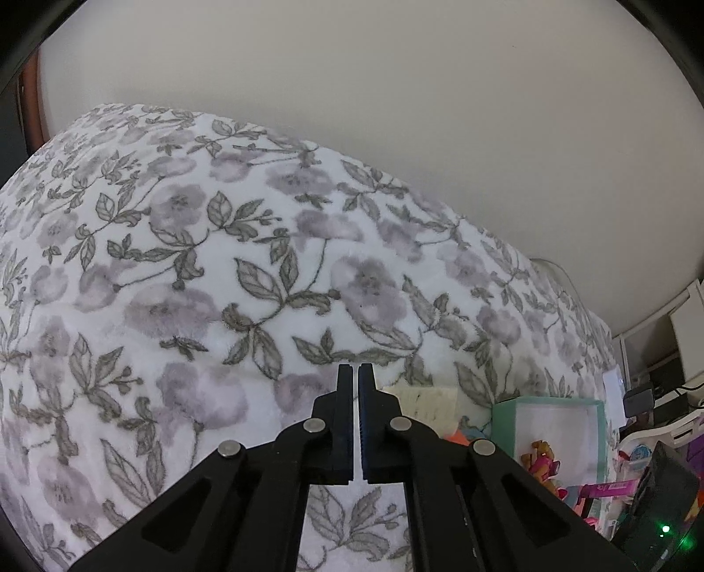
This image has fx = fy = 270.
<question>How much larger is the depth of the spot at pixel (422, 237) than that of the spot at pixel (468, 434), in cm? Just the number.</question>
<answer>9.5</answer>
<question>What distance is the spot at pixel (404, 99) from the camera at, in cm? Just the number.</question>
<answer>27.1</answer>
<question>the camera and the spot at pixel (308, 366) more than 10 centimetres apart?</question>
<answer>yes</answer>
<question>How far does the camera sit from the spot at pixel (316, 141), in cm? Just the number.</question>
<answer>34.6</answer>
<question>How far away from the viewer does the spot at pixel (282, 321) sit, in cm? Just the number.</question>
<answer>19.9</answer>
